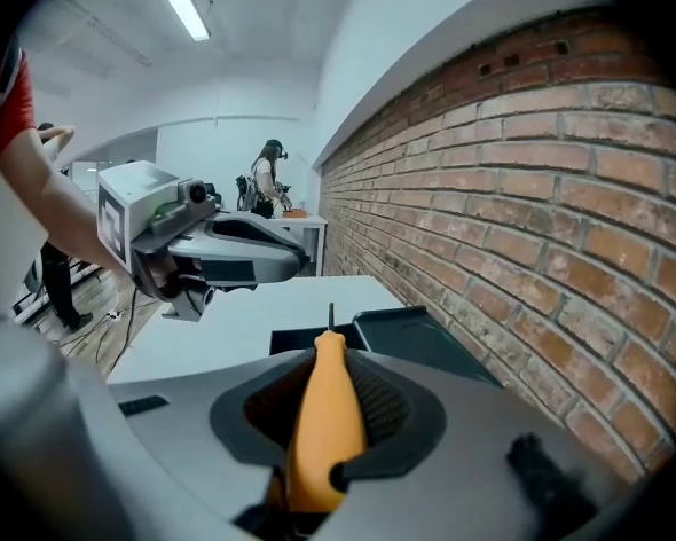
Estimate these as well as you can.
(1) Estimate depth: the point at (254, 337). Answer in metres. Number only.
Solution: 0.309
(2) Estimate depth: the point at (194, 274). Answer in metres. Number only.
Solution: 0.119
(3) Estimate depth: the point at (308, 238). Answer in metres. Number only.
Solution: 2.351
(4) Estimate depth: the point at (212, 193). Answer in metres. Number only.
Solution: 1.929
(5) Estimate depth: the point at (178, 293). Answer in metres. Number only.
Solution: 0.126
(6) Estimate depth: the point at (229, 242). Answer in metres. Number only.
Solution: 0.118
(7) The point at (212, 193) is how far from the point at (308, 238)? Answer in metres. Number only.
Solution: 1.521
